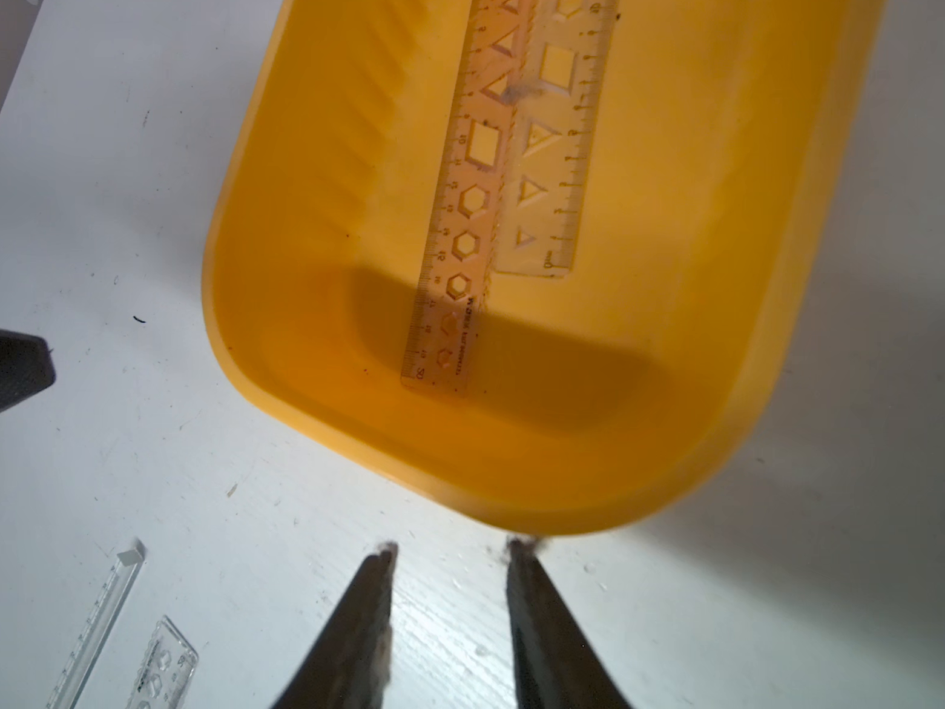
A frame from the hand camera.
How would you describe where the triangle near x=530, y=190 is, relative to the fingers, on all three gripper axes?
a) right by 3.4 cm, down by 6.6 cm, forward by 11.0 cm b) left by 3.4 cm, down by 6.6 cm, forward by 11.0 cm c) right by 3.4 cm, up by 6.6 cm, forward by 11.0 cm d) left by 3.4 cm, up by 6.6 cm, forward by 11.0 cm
c

